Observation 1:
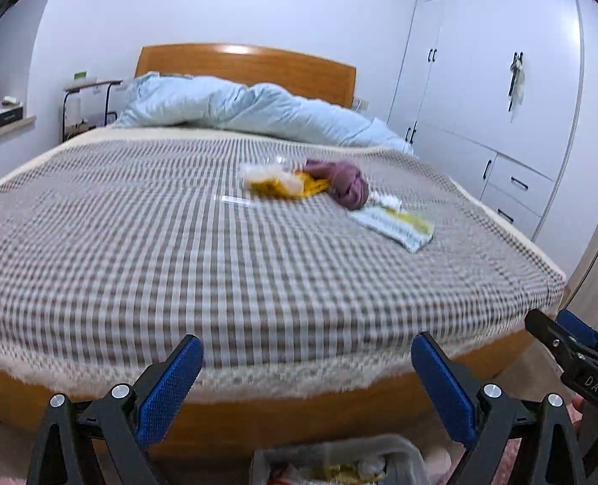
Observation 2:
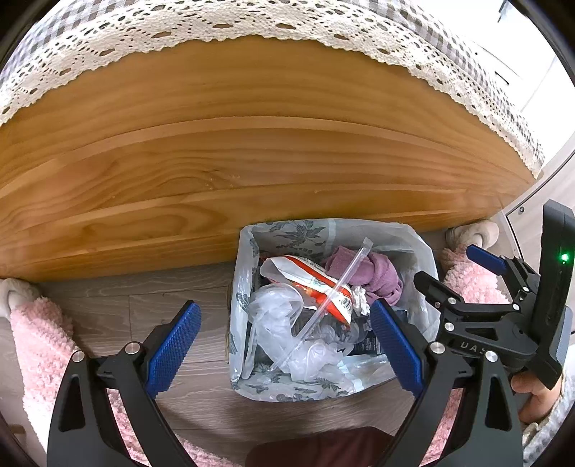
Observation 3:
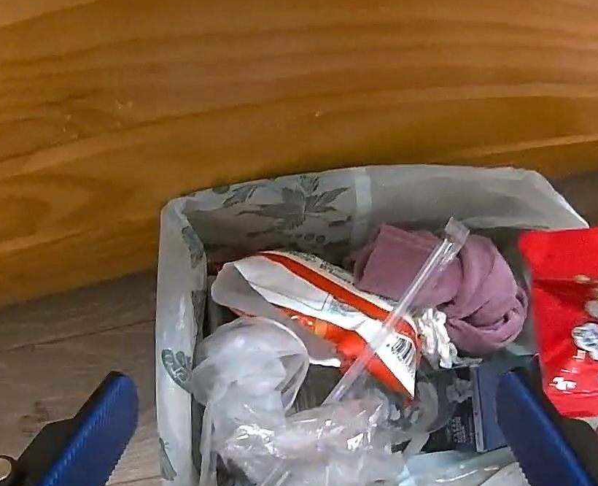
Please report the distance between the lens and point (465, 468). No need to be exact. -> 0.25 m
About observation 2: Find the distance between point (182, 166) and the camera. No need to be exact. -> 0.15 m
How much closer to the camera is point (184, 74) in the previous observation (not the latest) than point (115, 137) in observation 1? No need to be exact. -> 0.72 m
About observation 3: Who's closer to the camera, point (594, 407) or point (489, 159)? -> point (594, 407)
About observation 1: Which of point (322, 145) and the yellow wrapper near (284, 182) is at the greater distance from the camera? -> point (322, 145)
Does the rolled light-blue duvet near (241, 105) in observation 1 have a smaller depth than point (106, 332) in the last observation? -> no
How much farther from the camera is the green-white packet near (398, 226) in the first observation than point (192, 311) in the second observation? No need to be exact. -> 0.30 m
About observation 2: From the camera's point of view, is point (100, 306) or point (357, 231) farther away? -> point (100, 306)
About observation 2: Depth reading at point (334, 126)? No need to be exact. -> 0.15 m
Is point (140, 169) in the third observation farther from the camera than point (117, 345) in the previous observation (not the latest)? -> no
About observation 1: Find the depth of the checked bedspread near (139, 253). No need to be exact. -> 0.22 m
